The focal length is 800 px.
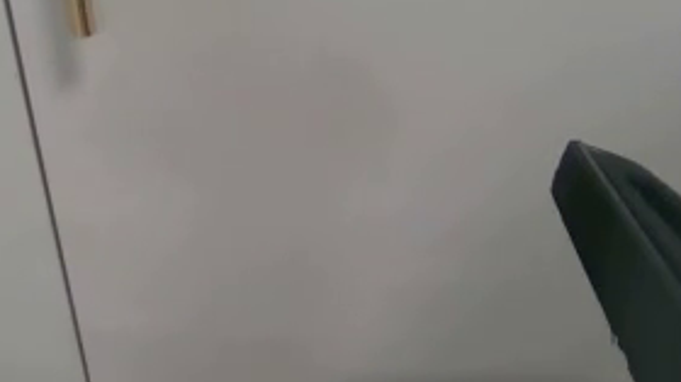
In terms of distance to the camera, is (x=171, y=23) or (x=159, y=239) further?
(x=159, y=239)

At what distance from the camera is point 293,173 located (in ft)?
1.29

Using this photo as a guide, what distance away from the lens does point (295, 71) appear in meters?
0.35

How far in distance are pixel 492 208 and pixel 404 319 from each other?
101mm

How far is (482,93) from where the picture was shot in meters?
0.37

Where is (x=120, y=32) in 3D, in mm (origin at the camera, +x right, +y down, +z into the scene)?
(-96, -69, 331)

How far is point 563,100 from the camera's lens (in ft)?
1.22

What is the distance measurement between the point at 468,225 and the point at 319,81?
4.76 inches

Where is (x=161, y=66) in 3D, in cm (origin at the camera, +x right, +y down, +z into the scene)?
(-8.1, -5.6, 34.4)

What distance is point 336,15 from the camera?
333 millimetres

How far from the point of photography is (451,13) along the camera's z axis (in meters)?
0.34

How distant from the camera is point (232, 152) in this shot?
382 millimetres

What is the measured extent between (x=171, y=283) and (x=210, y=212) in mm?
64

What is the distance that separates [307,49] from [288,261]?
5.51 inches

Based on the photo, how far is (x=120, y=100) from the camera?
0.36 meters

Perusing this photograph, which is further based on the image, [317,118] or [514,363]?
[514,363]

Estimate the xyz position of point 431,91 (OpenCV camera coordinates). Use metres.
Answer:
(0.039, -0.045, 0.363)

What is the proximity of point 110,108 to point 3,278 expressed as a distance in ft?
0.51

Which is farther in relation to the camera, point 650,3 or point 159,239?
point 159,239

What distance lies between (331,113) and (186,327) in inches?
7.37

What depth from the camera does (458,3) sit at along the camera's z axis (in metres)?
0.33
